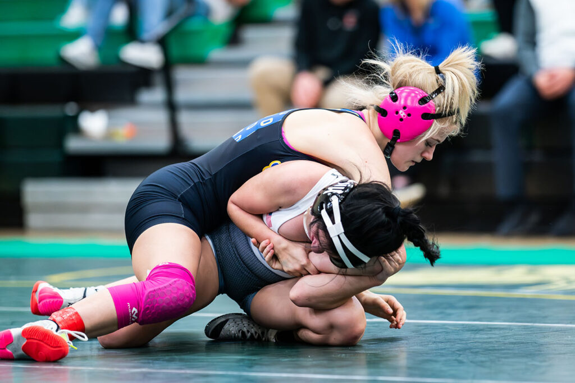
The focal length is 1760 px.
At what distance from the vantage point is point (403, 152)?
212 inches

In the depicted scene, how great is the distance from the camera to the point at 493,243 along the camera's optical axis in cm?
1102

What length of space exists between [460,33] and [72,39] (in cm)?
617

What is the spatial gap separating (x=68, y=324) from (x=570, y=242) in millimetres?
6862

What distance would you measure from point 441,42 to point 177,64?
541 cm

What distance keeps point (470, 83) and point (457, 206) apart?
279 inches

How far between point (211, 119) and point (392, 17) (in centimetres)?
305

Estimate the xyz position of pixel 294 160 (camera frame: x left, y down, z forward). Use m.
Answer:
(-0.02, -0.09, 5.05)

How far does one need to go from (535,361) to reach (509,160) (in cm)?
727

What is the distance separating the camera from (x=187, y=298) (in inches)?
180

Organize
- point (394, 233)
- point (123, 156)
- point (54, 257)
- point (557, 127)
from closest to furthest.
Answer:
point (394, 233)
point (54, 257)
point (557, 127)
point (123, 156)

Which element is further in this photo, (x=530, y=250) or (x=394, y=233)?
(x=530, y=250)

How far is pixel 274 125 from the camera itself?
532 cm

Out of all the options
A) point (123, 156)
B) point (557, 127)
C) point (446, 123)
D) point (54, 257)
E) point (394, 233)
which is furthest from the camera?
point (123, 156)

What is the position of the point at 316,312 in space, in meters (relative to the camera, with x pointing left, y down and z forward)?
(-0.08, 0.34, 4.91)

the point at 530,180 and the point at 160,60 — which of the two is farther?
the point at 160,60

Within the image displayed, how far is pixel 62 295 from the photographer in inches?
211

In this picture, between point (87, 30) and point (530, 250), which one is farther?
point (87, 30)

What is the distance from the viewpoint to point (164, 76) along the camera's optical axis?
13.5 meters

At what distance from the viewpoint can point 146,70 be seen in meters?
15.9

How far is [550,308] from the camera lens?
238 inches

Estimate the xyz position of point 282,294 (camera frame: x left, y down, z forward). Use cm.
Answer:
(2, 30, 515)

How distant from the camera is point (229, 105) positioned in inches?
596
